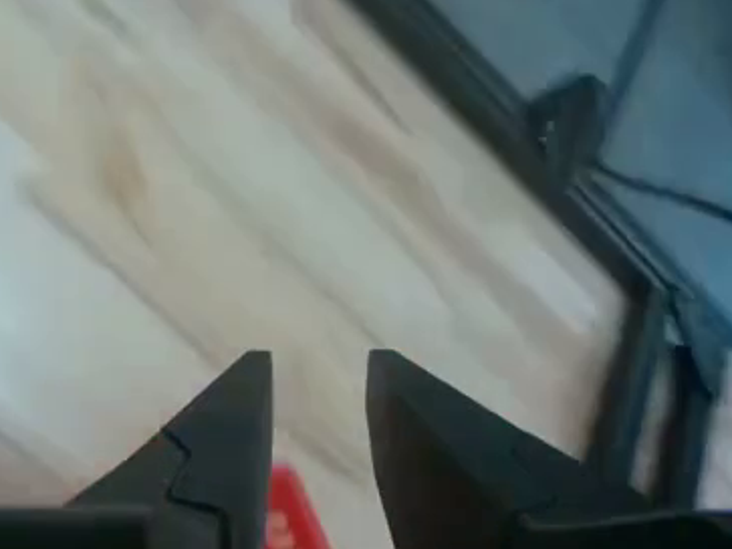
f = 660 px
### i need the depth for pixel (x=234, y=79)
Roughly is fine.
34 centimetres

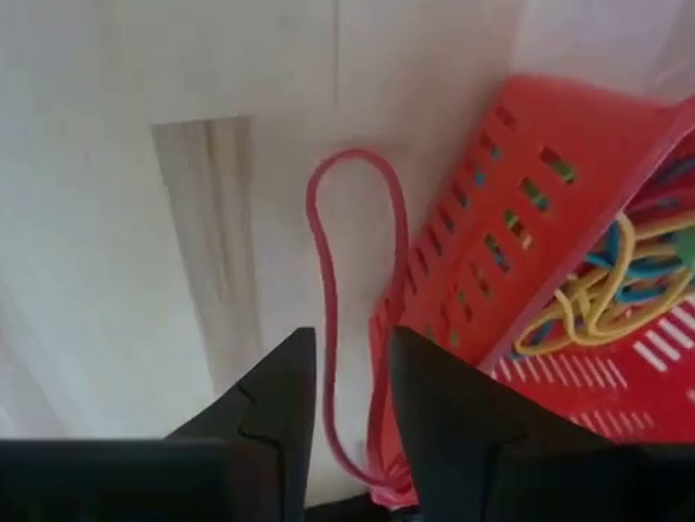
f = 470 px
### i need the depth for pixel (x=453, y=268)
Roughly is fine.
12 centimetres

